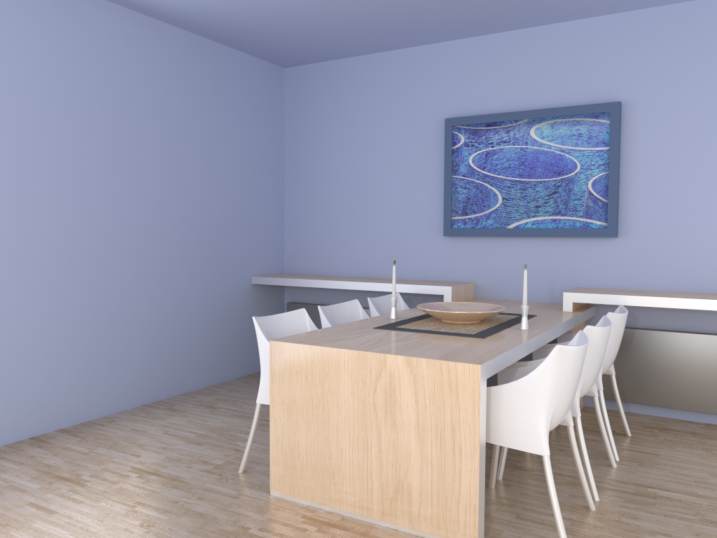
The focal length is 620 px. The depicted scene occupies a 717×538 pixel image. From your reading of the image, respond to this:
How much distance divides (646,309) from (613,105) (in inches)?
54.5

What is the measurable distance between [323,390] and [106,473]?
1287mm

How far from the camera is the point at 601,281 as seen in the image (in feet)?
14.1

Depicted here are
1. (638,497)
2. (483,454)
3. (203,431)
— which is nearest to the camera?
(483,454)

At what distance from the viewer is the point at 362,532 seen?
2513 millimetres

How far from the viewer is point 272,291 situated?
5548 mm

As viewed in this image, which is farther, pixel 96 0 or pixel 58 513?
pixel 96 0

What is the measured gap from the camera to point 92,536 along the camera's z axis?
8.09 ft

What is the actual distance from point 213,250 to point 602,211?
9.48 feet

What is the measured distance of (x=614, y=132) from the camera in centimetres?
415

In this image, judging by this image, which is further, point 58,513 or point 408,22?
point 408,22

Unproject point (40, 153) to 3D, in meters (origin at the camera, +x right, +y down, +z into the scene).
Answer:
(-1.87, -0.68, 3.64)

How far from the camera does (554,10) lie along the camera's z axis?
13.5ft

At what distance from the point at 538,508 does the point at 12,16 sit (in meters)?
3.76

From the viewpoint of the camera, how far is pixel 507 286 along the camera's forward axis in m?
4.64

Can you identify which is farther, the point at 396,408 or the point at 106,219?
the point at 106,219

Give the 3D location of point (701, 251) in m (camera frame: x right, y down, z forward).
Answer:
(2.20, -0.11, 3.98)

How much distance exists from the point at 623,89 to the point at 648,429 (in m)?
2.23

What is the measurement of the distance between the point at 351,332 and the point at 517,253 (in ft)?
6.51

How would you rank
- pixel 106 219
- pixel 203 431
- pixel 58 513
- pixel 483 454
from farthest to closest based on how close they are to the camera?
pixel 106 219
pixel 203 431
pixel 58 513
pixel 483 454

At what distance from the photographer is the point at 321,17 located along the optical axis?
429 cm

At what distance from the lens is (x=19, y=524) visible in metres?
2.56

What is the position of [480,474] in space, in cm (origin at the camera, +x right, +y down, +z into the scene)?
(46, 78, 235)
